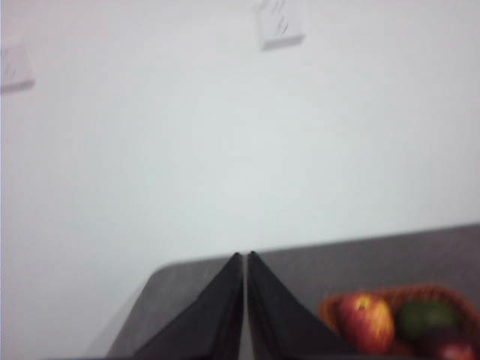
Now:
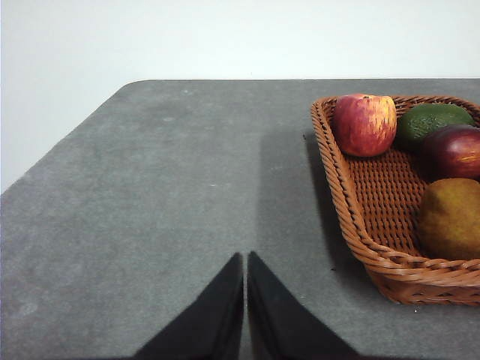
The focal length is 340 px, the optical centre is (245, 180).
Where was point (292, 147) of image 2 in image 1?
hidden
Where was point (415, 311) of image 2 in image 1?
out of view
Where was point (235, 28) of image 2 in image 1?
[242, 215]
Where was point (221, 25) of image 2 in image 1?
[230, 215]
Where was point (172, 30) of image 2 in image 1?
[189, 225]
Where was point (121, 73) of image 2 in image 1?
[148, 264]
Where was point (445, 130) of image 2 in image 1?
[435, 338]
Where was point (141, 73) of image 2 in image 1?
[165, 261]
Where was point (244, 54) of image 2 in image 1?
[251, 234]
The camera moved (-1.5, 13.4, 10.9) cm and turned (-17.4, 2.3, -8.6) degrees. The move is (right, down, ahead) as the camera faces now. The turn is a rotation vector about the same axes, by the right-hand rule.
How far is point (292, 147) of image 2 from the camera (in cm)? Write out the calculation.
Same point in image 1: hidden, so can't triangulate
Depth by eye: about 45.5 cm
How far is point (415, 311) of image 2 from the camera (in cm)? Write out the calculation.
Same point in image 1: out of view, so can't triangulate
Depth by eye: about 24.1 cm
